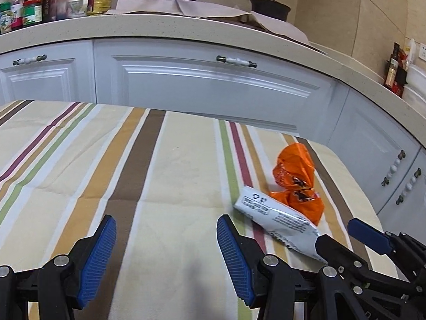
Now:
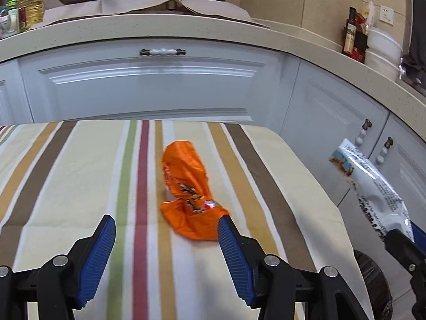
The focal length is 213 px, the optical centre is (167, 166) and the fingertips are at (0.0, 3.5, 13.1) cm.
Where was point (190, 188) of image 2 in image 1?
[302, 181]
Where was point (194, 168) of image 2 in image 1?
[308, 166]
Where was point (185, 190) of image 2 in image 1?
[296, 182]
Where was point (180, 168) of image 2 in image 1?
[296, 165]
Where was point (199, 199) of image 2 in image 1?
[309, 189]
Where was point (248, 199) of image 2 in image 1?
[323, 199]
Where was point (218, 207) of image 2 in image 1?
[320, 199]
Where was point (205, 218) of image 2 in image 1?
[312, 205]
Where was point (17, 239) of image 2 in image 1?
[131, 213]
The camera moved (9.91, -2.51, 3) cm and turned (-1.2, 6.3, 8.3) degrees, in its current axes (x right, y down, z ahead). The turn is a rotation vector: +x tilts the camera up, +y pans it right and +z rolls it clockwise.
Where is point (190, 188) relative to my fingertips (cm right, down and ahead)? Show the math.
In image 1: (302, 181)
Lens distortion: too large to triangulate
Depth by eye ≈ 17.4 cm
Right of the camera = (x - centre x) · depth / focal length = (190 - 167) · 17.4 / 213 = 1.9 cm
Down from the camera = (y - centre y) · depth / focal length = (188 - 166) · 17.4 / 213 = 1.8 cm
Offset = (right, down, depth) - fingertips = (1.9, 1.8, 17.4) - (0.0, 3.5, 13.1) = (1.9, -1.7, 4.3) cm
Would the fingertips close on that exact spot? no
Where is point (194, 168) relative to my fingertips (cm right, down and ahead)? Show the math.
In image 1: (308, 166)
Lens distortion: too large to triangulate
Depth by eye ≈ 16.9 cm
Right of the camera = (x - centre x) · depth / focal length = (194 - 167) · 16.9 / 213 = 2.1 cm
Down from the camera = (y - centre y) · depth / focal length = (168 - 166) · 16.9 / 213 = 0.2 cm
Offset = (right, down, depth) - fingertips = (2.1, 0.2, 16.9) - (0.0, 3.5, 13.1) = (2.1, -3.3, 3.8) cm
Would the fingertips close on that exact spot? no
